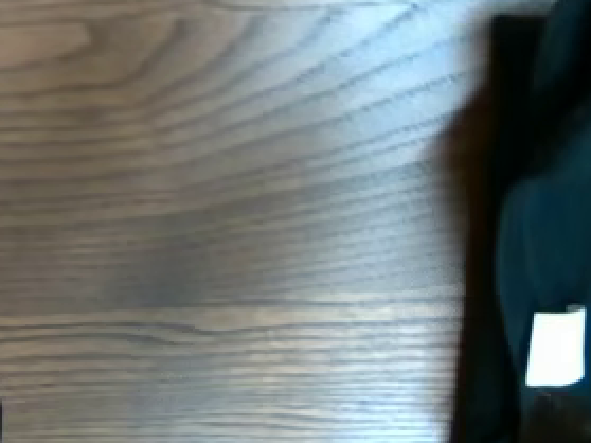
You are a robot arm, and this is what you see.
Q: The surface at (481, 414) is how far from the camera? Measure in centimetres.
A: 31.1 centimetres.
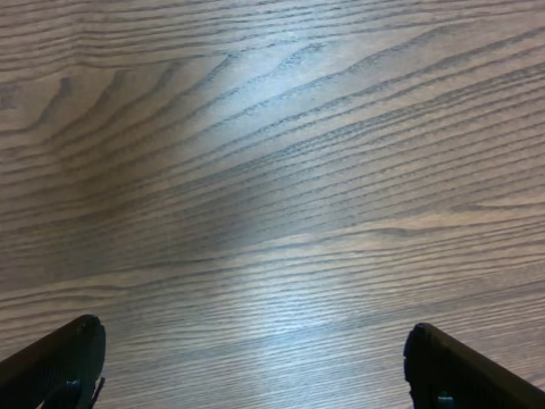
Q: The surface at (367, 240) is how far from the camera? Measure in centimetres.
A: 26.0 centimetres.
